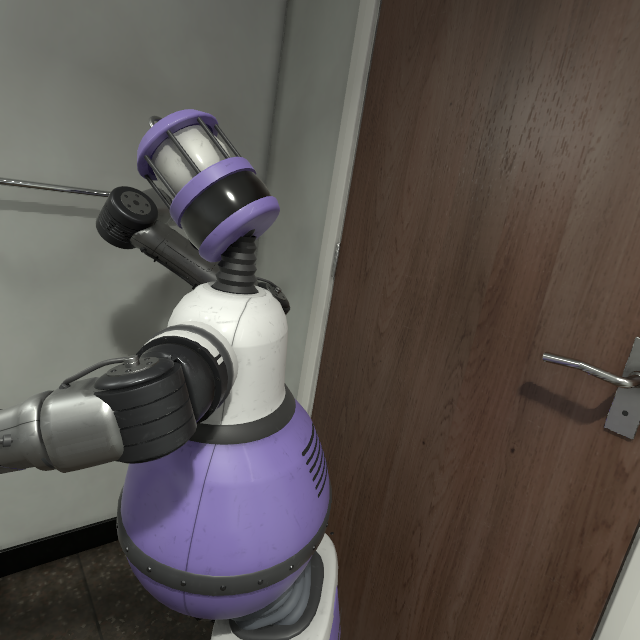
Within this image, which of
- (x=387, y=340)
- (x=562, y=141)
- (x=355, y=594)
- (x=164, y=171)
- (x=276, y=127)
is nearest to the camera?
(x=164, y=171)

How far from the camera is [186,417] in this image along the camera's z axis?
0.50 metres

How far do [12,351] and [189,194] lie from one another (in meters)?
0.84

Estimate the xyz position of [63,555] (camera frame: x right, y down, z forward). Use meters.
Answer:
(-0.800, 0.735, 1.409)

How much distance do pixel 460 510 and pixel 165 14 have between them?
1362mm

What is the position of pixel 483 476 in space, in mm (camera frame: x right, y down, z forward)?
(317, 303, 875)

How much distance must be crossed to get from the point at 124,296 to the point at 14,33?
64.6 cm

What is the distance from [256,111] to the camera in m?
1.36

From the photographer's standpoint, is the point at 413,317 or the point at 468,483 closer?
the point at 468,483

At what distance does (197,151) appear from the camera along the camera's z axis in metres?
0.66

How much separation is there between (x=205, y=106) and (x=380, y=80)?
20.24 inches

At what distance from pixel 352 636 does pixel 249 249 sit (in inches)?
43.07

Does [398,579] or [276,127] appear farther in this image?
[276,127]

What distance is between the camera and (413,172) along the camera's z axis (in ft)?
3.22

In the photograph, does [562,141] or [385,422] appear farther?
[385,422]

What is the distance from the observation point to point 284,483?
0.68 meters

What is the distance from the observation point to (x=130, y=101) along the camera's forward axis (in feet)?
3.79

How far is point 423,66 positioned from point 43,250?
3.283ft

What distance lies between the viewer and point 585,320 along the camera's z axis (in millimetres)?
721

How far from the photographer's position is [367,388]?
3.678ft

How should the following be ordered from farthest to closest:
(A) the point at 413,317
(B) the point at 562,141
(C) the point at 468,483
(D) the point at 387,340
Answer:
(D) the point at 387,340 → (A) the point at 413,317 → (C) the point at 468,483 → (B) the point at 562,141

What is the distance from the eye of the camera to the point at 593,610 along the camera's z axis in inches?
28.65

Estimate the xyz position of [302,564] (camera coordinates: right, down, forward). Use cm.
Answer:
(-2.7, 38.1, 70.4)
